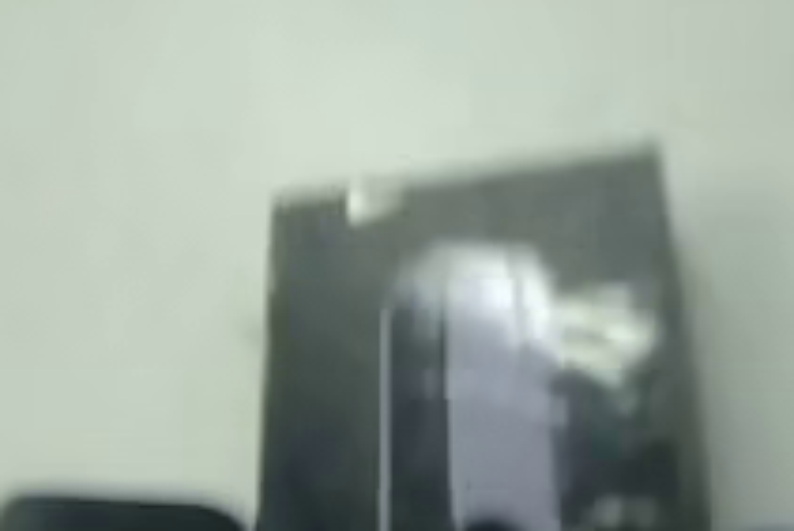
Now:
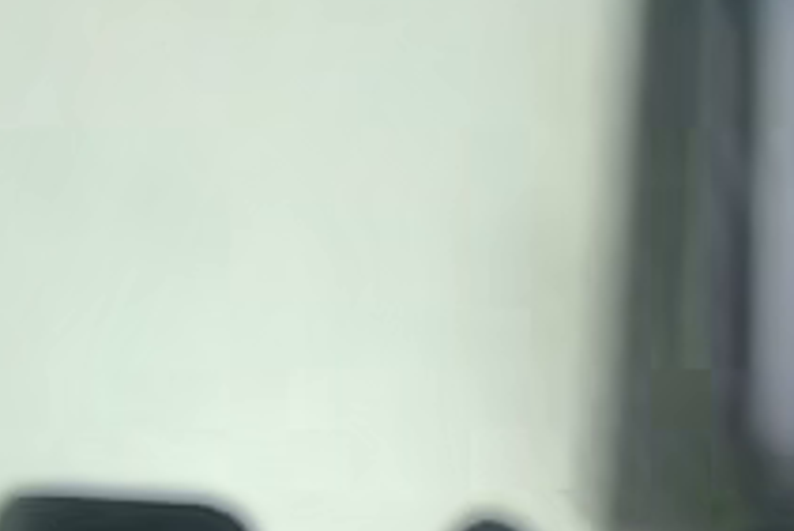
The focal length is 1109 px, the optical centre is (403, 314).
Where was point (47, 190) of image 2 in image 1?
out of view
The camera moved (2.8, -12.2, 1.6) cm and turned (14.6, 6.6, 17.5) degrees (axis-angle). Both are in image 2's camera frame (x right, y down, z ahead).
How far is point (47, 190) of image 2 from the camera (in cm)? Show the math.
In image 1: out of view, so can't triangulate
Depth ≈ 29.2 cm
